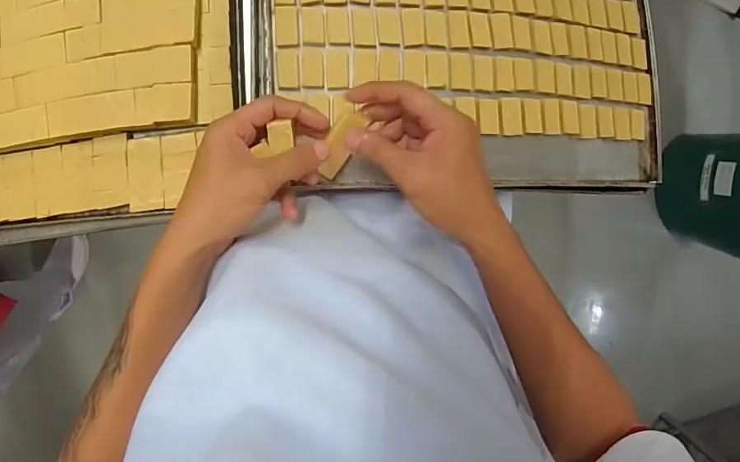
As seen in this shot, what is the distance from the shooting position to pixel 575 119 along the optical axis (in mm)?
501

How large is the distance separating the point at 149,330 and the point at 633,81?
0.558 meters

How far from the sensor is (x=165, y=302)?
32.4 cm

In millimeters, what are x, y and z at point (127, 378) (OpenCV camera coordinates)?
(-169, 103, 314)

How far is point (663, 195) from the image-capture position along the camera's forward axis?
1.471 meters

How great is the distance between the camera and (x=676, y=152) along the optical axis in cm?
137.0

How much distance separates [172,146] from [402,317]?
0.286 metres

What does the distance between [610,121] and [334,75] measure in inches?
12.10

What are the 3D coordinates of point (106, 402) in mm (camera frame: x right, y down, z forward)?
(-187, 121, 310)

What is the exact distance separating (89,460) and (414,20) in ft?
1.573

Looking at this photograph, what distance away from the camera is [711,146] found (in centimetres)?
123.6

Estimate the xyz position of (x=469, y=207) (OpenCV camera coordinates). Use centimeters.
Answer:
(7.2, -1.7, 35.8)

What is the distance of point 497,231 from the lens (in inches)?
14.22

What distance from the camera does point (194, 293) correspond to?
0.347m

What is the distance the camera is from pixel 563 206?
1.454m

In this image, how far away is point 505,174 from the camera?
1.668 feet
